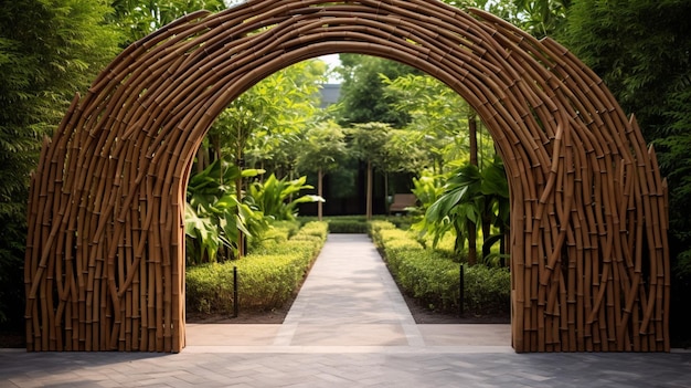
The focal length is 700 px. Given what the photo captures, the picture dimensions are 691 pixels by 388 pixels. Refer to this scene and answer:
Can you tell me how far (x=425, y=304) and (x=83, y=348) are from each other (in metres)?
4.46

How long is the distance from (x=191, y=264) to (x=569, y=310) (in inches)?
217

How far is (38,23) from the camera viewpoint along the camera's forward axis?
7148 mm

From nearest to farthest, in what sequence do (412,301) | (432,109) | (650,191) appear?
(650,191) → (412,301) → (432,109)

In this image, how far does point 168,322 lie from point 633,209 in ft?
14.5

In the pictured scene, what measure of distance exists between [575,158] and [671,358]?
77.0 inches

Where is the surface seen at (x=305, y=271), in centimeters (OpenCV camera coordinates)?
(-73, 141, 1267)

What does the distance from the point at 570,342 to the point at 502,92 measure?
2386 millimetres

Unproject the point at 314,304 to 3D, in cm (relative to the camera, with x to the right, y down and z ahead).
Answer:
(-43, 152, 958)

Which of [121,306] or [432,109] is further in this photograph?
[432,109]

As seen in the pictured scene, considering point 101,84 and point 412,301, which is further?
point 412,301

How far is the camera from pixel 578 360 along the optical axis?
607 centimetres

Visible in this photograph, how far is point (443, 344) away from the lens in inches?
271

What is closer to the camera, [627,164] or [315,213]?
[627,164]

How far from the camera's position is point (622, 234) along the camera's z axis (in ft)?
20.9

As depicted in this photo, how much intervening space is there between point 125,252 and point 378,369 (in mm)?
2613

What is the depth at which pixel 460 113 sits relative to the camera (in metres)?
11.7

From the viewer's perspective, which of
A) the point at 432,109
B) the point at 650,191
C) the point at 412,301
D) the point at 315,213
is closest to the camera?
the point at 650,191

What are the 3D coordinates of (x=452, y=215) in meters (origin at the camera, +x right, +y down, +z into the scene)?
(1.55, 0.31, 10.14)

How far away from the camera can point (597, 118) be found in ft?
21.1

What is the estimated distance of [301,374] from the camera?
5.68 metres

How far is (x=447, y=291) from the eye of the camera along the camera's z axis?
867 centimetres

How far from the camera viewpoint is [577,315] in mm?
6395
